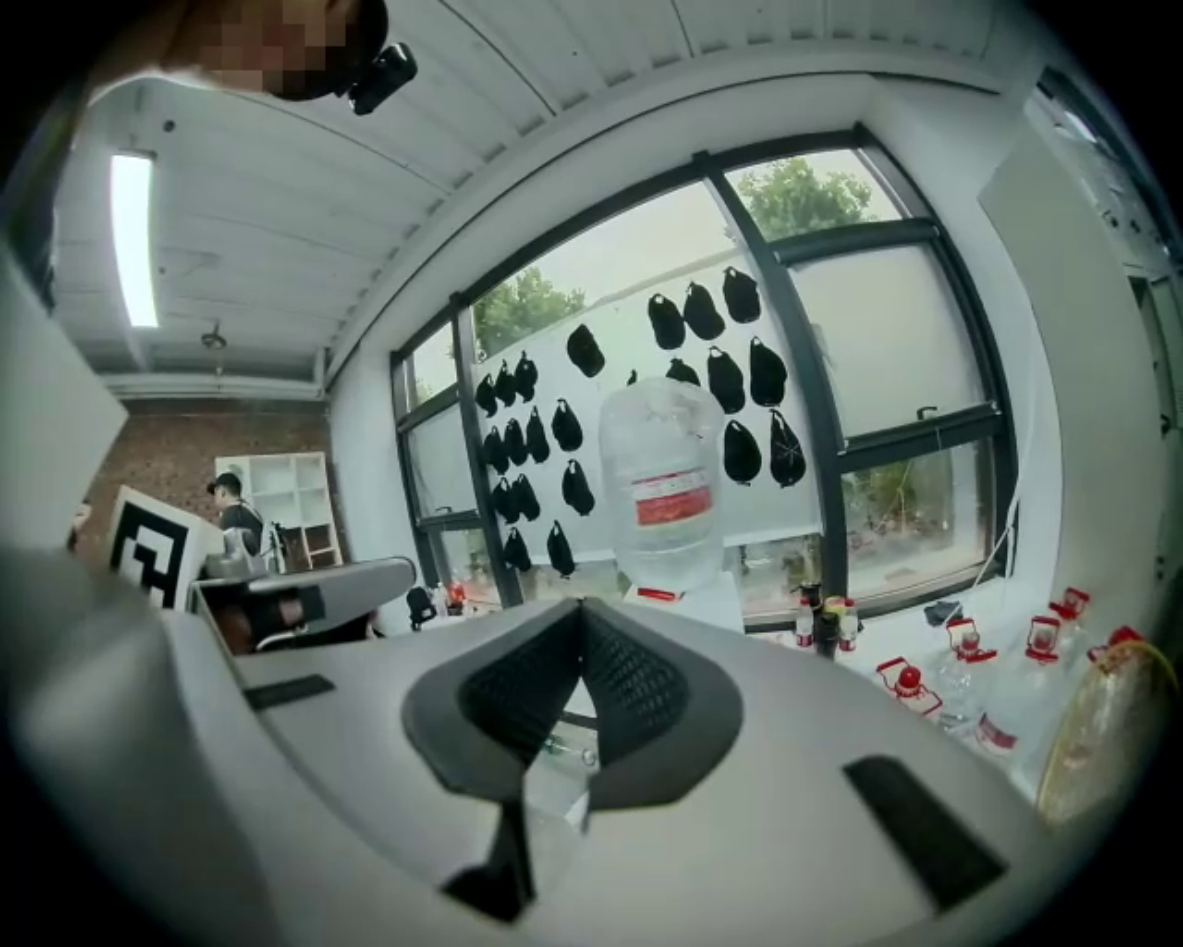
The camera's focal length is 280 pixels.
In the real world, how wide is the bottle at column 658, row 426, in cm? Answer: Around 25.9 centimeters across.
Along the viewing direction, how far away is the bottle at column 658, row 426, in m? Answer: The depth is 0.554 meters.
